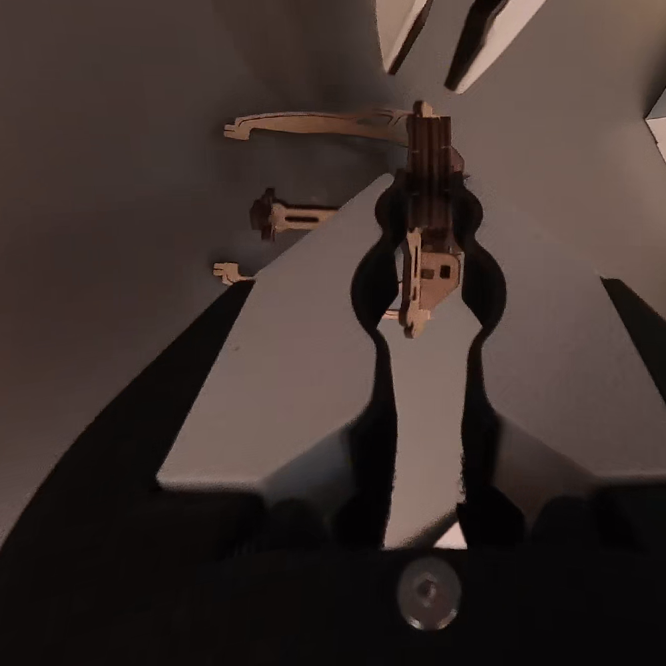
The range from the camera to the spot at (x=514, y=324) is 8 cm.
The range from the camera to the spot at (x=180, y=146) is 18 cm.
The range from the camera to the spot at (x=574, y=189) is 26 cm.
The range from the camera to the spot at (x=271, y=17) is 18 cm.
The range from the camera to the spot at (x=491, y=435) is 7 cm.
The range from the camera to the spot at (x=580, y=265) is 9 cm.
